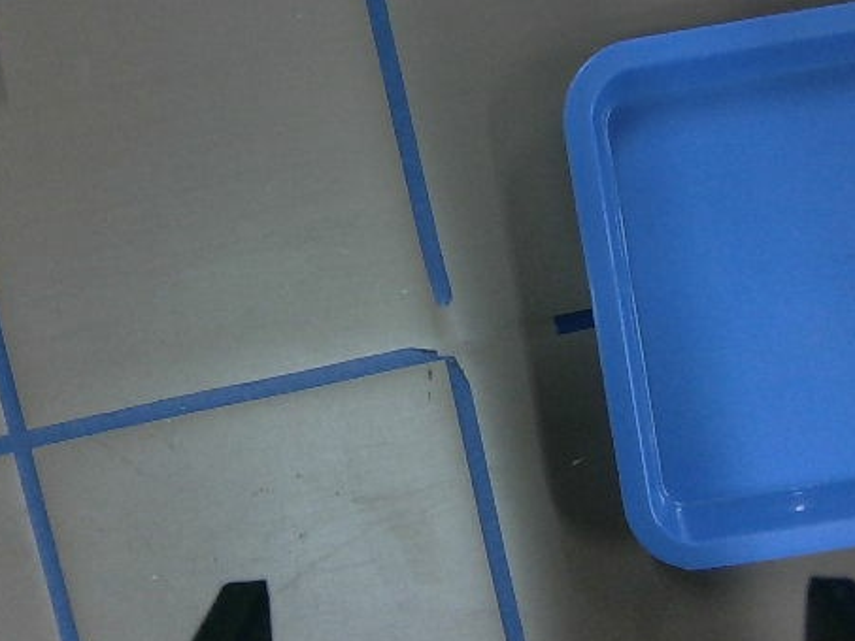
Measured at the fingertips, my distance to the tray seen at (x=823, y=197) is 355 millimeters.
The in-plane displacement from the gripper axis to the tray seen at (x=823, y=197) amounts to 170 millimeters to the right and 66 millimeters up.
